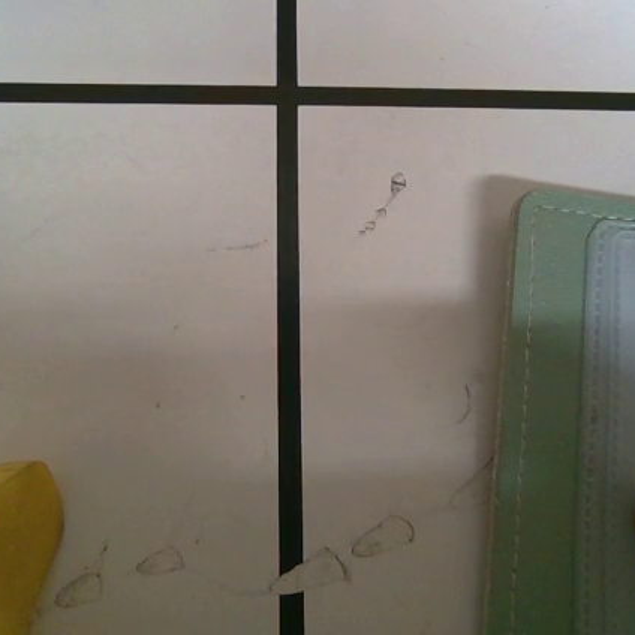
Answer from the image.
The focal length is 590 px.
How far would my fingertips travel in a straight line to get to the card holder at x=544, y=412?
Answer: around 35 millimetres
